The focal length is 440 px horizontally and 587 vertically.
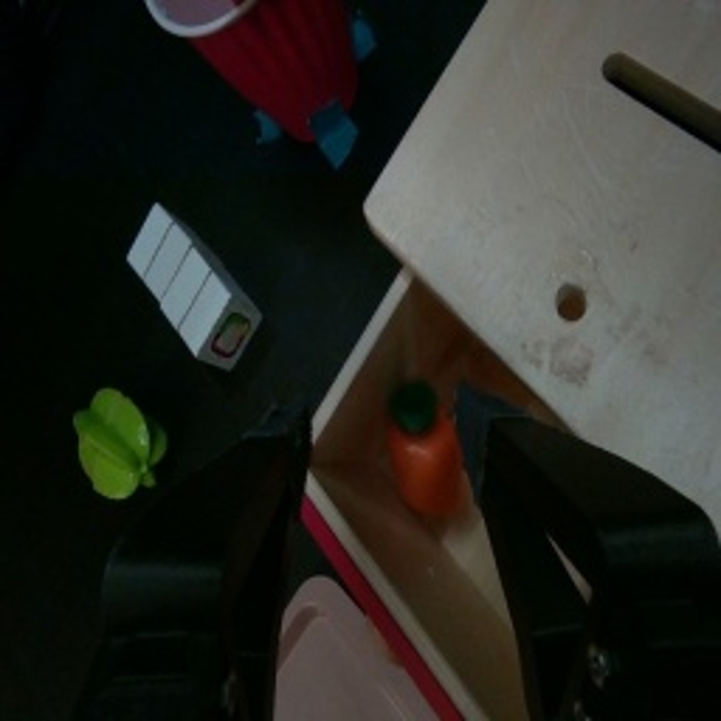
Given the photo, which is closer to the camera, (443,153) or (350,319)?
(443,153)

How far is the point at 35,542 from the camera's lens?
1.124ft

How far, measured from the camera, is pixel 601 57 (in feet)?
0.47

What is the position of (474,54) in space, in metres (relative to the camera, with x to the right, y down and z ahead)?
(0.041, -0.083, 0.158)

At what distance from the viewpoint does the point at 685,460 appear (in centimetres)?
11.7

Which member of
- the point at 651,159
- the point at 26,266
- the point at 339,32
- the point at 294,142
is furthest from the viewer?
the point at 26,266

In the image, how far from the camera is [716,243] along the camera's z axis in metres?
0.12

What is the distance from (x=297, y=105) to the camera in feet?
0.85

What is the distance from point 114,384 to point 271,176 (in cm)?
17.0

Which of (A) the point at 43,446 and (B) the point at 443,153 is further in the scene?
(A) the point at 43,446

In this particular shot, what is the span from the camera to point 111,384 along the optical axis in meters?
0.34

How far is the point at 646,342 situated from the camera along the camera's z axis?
0.12 m

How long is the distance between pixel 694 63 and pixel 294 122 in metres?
0.21

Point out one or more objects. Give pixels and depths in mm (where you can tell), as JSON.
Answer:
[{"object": "carrot", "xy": [423, 460]}, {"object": "white block", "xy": [192, 291], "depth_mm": 272}]

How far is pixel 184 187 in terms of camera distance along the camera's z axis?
342 millimetres

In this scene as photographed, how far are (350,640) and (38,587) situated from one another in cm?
25.7

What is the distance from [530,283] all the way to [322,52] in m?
0.17

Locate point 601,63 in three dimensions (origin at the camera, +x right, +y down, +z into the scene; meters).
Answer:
(0.078, -0.073, 0.142)
